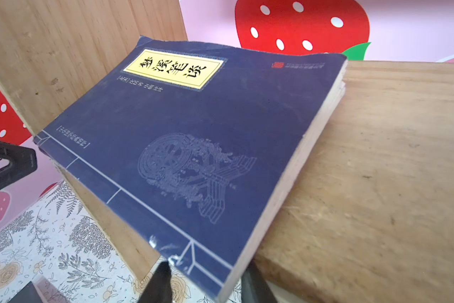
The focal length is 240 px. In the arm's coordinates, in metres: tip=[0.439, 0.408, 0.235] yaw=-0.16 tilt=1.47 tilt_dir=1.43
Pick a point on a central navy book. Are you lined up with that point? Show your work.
Central navy book: pixel (190, 136)
Where the gripper would land if lowered straight down: (204, 275)
Error right in the image ≈ -0.002 m
Error up in the image ≈ 0.055 m
Image right, in the arm's axes = (cos(yaw), sin(yaw)) = (cos(-0.16), sin(-0.16)) = (0.987, -0.159)
Image up, in the arm's axes = (-sin(yaw), cos(yaw)) = (0.159, 0.987)
Move = error right × image right + error up × image up = -0.002 × (0.987, -0.159) + 0.055 × (0.159, 0.987) = (0.007, 0.055) m
New position = tip + move = (0.439, 0.408) + (0.007, 0.055) = (0.446, 0.463) m
Distance to move = √(0.007² + 0.055²) = 0.055 m
Lined up (within 0.02 m)? 0.055 ≥ 0.02, so no
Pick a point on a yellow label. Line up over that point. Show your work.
Yellow label: pixel (187, 70)
Where the gripper would land if lowered straight down: (204, 275)
Error right in the image ≈ -0.003 m
Error up in the image ≈ 0.115 m
Image right, in the arm's axes = (cos(yaw), sin(yaw)) = (cos(-0.16), sin(-0.16)) = (0.987, -0.159)
Image up, in the arm's axes = (-sin(yaw), cos(yaw)) = (0.159, 0.987)
Move = error right × image right + error up × image up = -0.003 × (0.987, -0.159) + 0.115 × (0.159, 0.987) = (0.015, 0.114) m
New position = tip + move = (0.439, 0.408) + (0.015, 0.114) = (0.454, 0.522) m
Distance to move = √(0.015² + 0.114²) = 0.115 m
Lined up before moving (within 0.02 m)? 0.115 ≥ 0.02, so no
